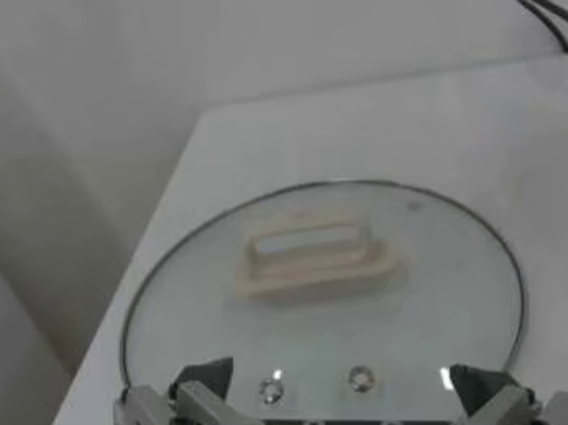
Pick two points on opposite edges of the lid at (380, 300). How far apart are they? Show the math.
Actual span ≈ 28.1 cm
Opposite edges: (135, 300), (524, 300)
Apparent span = 524 − 135 = 389 px
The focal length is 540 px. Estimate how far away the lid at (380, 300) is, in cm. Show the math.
Depth = focal length × actual span ÷ apparent span = 540 × 28.1 ÷ 389 = 39.0 cm
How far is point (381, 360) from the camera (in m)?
0.33
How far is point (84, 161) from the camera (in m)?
0.74
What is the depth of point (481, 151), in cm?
50.8
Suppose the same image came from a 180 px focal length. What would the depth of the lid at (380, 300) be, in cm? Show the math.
Depth = focal length × actual span ÷ apparent span = 180 × 28.1 ÷ 389 = 13.0 cm
